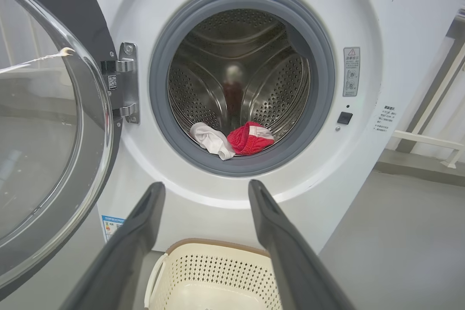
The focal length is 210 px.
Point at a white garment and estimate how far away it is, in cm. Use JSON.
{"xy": [210, 138], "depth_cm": 45.9}
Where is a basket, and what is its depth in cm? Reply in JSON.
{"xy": [212, 274], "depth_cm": 55.2}
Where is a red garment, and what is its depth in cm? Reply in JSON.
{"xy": [250, 138], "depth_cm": 49.7}
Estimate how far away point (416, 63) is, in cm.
30.2
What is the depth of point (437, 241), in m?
0.866
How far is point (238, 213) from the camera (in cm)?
50.3
